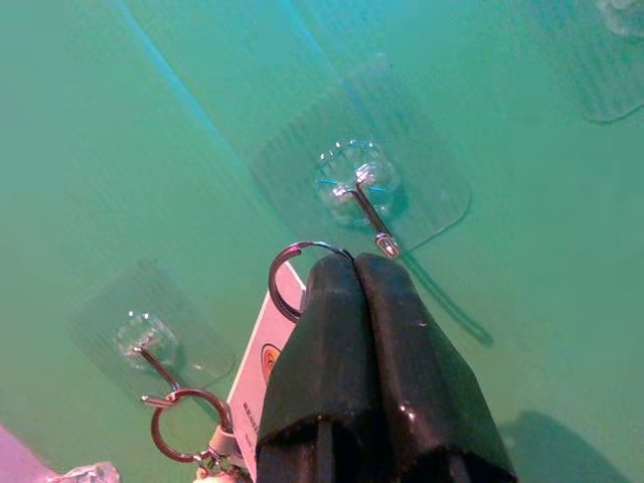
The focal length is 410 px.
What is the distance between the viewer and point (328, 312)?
0.070 metres

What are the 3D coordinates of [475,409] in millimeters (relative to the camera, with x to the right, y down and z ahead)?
(22, 25, 59)

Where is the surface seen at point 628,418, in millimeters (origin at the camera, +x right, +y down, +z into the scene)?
(100, 58, 133)

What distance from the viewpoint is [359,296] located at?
0.076 meters

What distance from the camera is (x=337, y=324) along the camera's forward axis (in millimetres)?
67

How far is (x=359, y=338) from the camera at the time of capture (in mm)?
65

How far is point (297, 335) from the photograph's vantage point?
70 millimetres

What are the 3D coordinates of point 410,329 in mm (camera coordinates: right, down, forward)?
(14, 14, 65)

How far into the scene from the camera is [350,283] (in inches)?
3.20

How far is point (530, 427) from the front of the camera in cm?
14.0

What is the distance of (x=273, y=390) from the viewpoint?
64 millimetres

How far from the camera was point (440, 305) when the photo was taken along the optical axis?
5.15 inches
